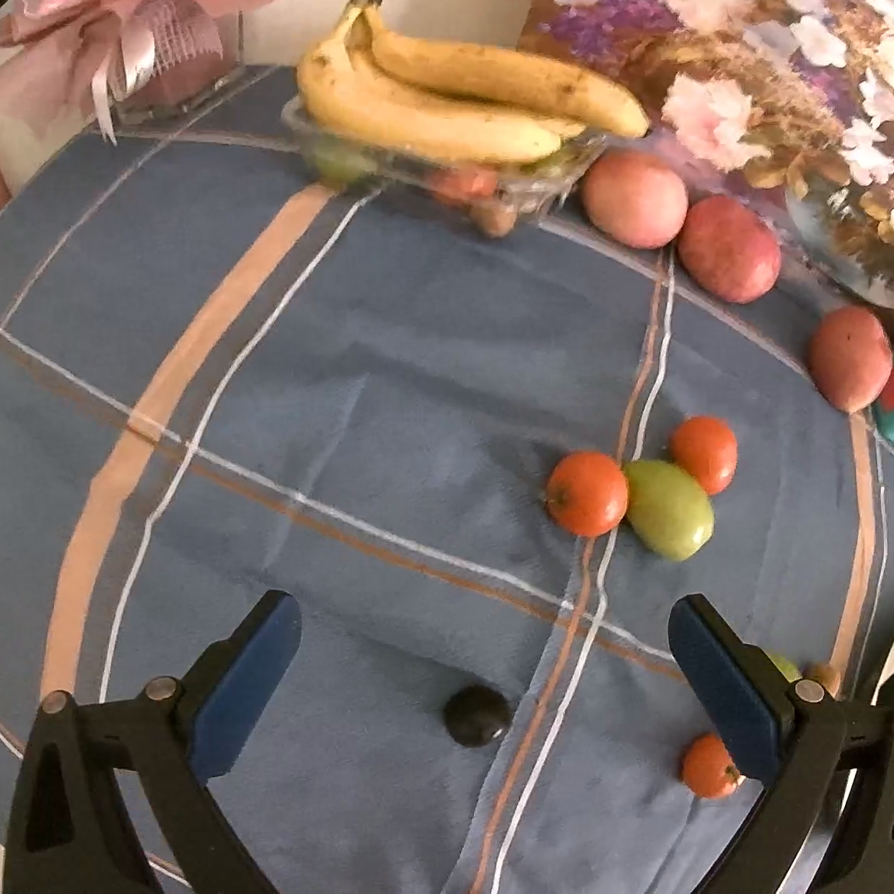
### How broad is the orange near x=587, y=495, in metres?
0.034 meters.

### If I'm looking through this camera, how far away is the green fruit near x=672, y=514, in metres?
0.179 meters.

